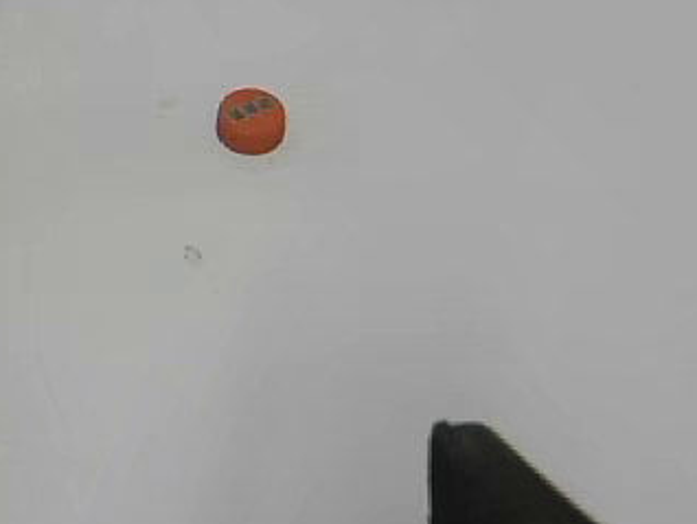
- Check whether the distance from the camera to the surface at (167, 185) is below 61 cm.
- yes
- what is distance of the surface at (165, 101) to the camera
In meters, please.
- 0.480 m
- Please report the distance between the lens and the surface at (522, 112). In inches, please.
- 20.2 in
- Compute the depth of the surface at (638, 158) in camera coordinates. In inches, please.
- 19.9 in
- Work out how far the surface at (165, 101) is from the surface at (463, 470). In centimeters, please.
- 39.5 cm
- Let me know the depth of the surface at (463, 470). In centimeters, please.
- 10.7 cm
